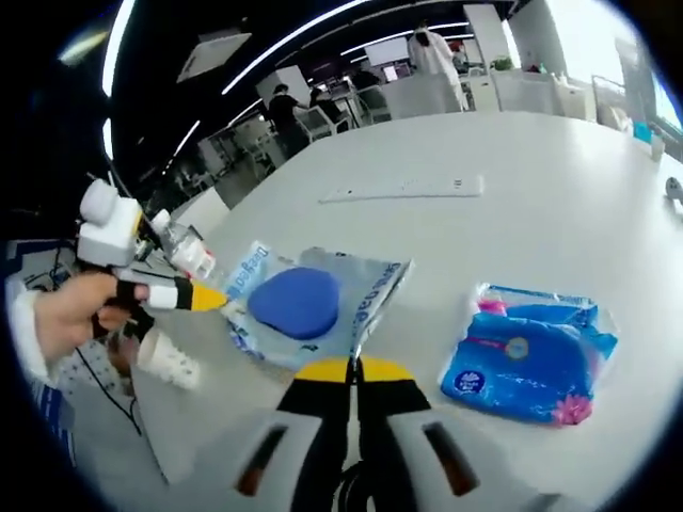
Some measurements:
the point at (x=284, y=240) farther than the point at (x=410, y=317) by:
7.4 in
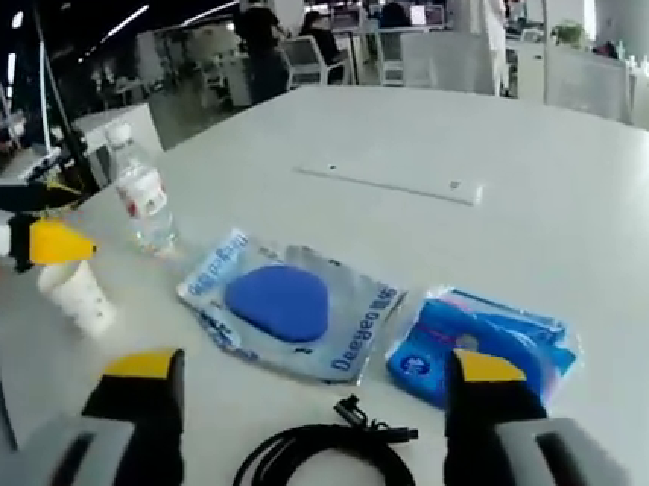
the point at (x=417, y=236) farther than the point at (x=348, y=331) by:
3.9 in
